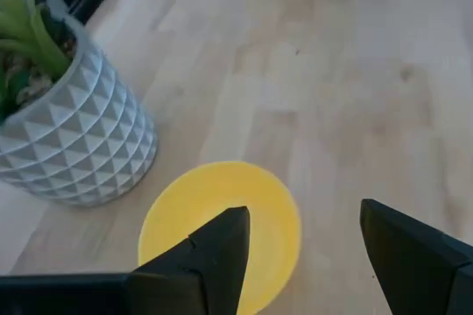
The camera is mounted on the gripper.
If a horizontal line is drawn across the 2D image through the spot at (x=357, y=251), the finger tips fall above it.
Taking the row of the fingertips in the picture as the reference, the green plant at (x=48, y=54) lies above it.
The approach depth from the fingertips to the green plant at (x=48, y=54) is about 10.3 cm.
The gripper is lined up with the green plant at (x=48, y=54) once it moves 16.2 cm to the left and 5.8 cm up.
